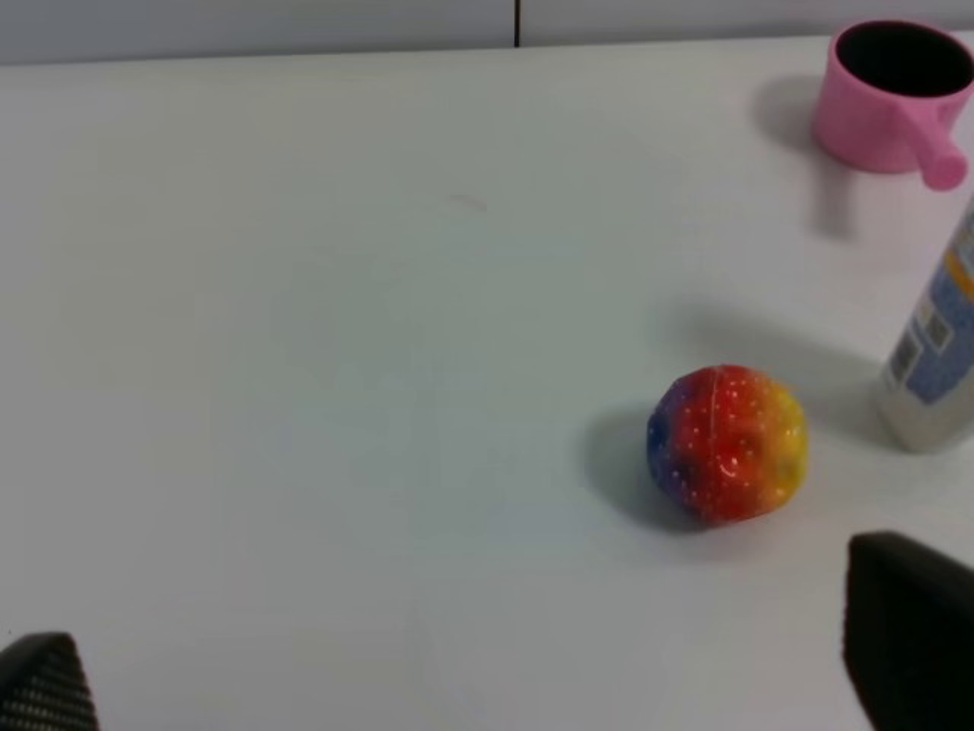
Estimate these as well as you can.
| required jaw opening for the ball at pixel [729, 442] | 2.5 inches |
| depth at the ball at pixel [729, 442] | 14.6 inches |
